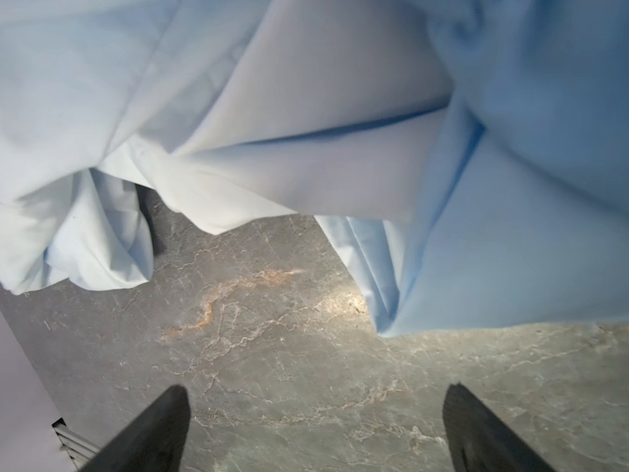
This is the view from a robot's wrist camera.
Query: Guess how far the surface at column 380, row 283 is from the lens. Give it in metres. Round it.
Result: 0.13 metres
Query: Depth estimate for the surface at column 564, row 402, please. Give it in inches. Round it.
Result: 5 inches
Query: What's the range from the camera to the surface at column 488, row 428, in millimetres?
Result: 68 millimetres
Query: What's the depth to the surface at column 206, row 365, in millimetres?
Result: 256 millimetres
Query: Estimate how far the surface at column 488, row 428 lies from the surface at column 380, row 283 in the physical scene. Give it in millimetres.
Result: 65 millimetres
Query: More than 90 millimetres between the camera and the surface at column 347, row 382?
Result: yes
